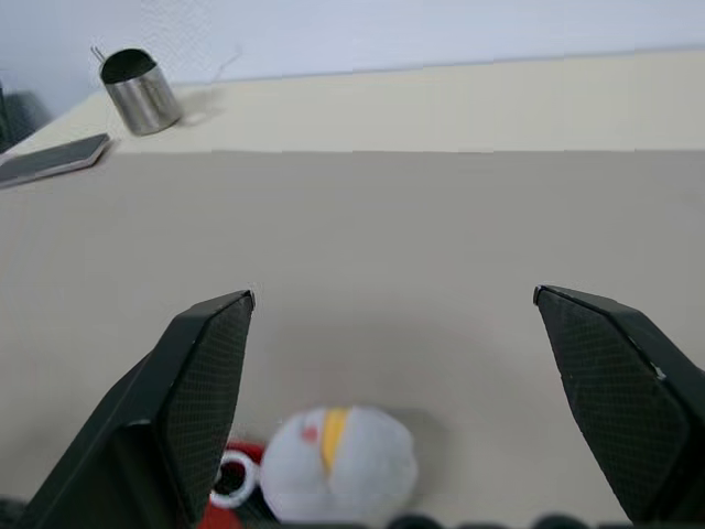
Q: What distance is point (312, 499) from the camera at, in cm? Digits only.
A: 16.7
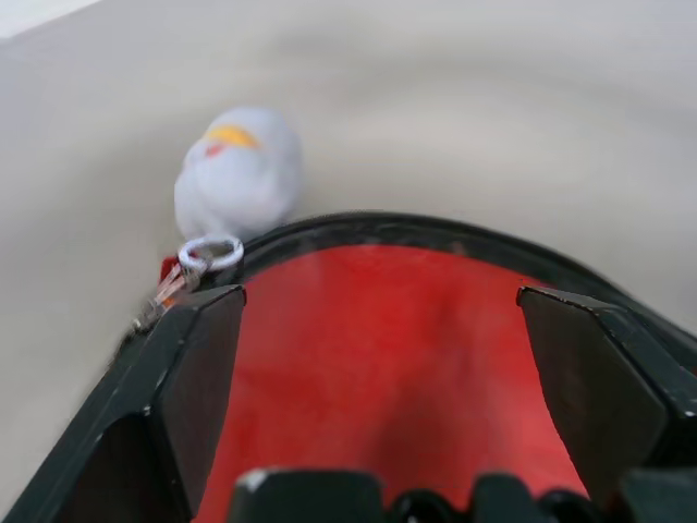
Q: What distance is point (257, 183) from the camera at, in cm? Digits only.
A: 15.9
